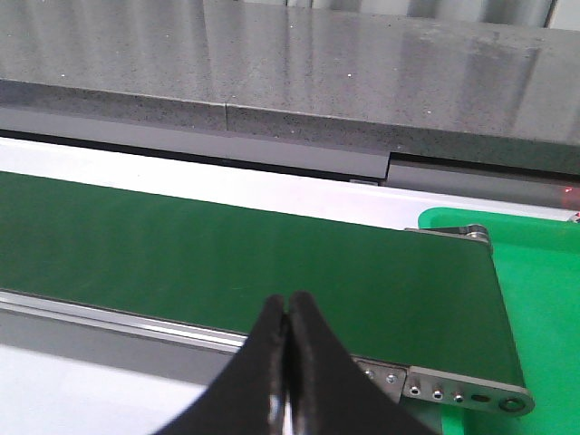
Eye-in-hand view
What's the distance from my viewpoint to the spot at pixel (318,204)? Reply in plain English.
About 58.0 cm.
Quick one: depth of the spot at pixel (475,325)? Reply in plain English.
Around 33.2 cm.
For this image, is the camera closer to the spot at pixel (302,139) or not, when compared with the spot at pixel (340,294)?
No.
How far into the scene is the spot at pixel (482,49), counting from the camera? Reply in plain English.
It's roughly 85.2 cm from the lens.
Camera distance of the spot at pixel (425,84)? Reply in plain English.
Approximately 68.2 cm.
